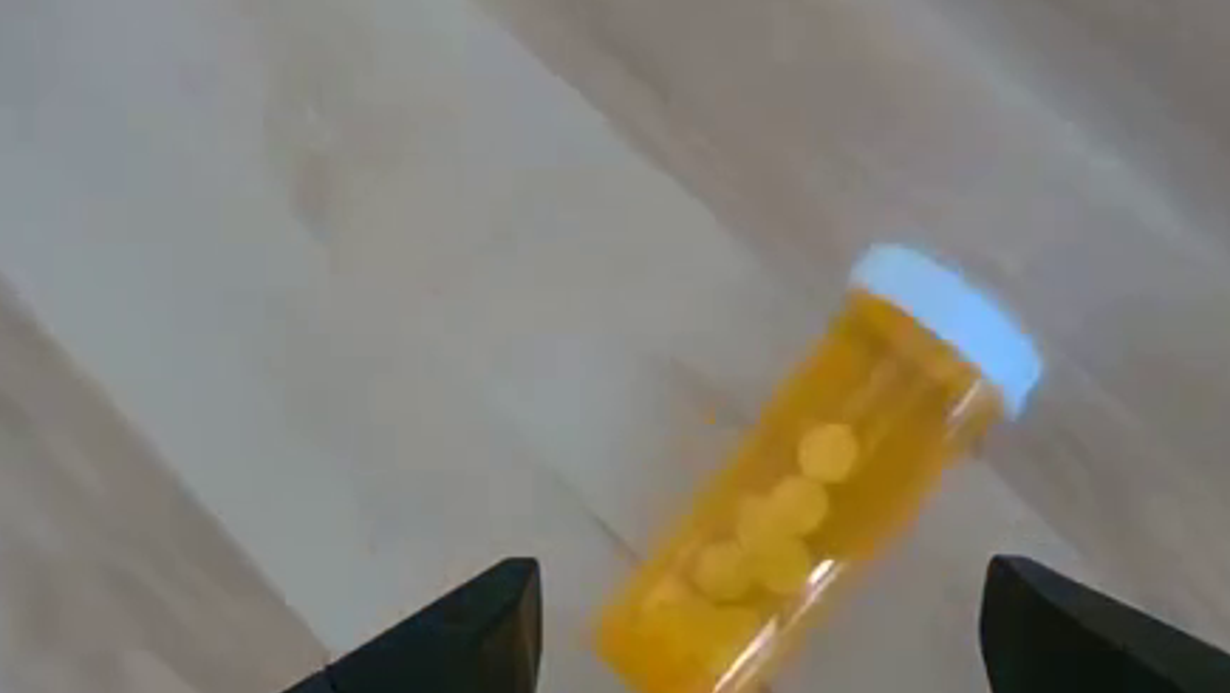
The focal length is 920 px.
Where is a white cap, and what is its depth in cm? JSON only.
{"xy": [900, 275], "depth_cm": 10.9}
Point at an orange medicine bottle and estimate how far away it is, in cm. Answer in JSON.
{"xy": [917, 374], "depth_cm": 11.3}
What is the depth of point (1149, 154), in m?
0.129
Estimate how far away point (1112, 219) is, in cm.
12.9
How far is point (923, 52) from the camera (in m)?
0.135
